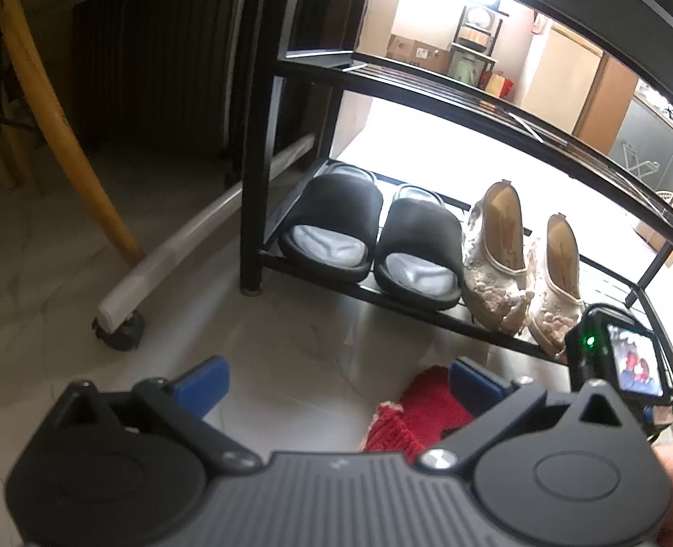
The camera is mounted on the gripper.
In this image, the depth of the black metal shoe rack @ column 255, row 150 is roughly 0.291 metres.
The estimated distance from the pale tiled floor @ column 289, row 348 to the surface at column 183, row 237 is 0.168 metres.
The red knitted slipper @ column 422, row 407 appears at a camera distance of 0.303 metres.
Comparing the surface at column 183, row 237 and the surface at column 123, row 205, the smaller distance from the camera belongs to the surface at column 183, row 237.
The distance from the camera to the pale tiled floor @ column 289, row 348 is 0.359 metres.
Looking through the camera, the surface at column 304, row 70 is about 0.240 metres away.
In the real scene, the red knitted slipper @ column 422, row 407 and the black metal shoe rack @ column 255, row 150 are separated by 0.288 metres, point to point.
